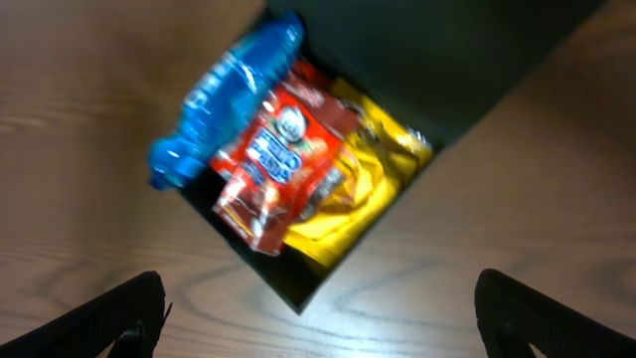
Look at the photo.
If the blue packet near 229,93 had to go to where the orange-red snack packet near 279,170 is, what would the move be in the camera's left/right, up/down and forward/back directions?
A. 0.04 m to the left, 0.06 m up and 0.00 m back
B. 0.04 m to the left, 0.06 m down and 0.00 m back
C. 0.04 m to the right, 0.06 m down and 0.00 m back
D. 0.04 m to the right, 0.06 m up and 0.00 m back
C. 0.04 m to the right, 0.06 m down and 0.00 m back

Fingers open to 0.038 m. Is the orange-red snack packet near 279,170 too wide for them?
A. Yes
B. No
A. Yes

